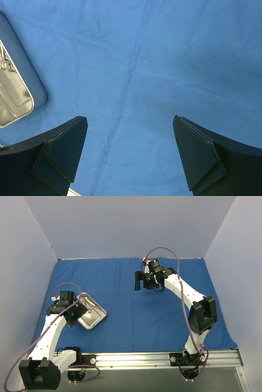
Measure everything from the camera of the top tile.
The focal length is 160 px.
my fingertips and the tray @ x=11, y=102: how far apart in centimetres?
approx. 39.3 cm
